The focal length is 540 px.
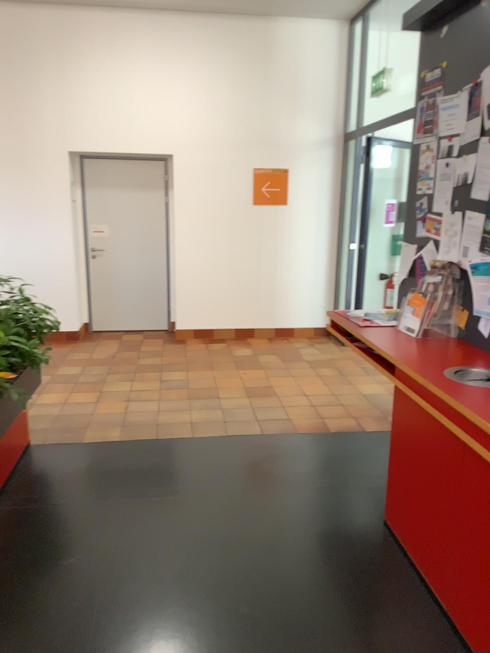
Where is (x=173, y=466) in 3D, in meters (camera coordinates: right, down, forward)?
(-0.43, 0.90, 3.30)

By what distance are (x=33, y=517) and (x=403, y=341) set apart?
2105 millimetres

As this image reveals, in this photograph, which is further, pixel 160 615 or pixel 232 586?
pixel 232 586

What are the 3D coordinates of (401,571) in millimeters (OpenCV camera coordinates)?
(694, 1117, 2396)

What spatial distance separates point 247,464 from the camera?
3346mm

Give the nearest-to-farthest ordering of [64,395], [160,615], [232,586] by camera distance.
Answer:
[160,615] < [232,586] < [64,395]

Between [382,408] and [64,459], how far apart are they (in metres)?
2.45

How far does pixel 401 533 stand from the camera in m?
2.55

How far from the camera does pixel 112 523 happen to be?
2713mm

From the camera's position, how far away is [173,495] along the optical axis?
2.98 meters

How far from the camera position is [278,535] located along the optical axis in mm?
2631

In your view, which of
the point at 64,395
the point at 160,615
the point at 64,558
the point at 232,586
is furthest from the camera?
the point at 64,395

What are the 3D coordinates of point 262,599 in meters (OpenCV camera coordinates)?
(0.08, 1.15, 2.22)

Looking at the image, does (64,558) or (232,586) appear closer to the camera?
(232,586)

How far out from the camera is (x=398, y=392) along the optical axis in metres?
2.61

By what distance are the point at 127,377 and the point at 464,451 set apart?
347cm

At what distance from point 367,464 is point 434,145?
6.37 ft

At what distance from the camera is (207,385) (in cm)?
476

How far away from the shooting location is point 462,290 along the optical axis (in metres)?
2.89

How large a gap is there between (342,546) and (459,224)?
5.86 ft

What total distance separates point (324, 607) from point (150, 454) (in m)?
1.60

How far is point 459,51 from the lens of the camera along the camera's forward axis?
286 centimetres
